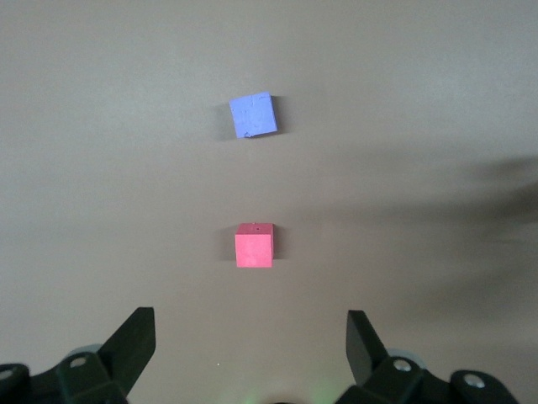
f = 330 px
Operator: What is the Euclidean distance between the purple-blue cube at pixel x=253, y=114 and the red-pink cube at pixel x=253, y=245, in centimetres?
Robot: About 20.9cm, straight-line.
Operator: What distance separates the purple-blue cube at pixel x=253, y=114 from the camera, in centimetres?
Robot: Roughly 49.3cm.
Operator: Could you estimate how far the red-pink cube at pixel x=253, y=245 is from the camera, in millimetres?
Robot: About 543mm from the camera.
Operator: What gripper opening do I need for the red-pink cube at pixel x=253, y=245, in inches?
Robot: roughly 2.5in
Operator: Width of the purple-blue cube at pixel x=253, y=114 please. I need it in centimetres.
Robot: It's about 6.6cm across.
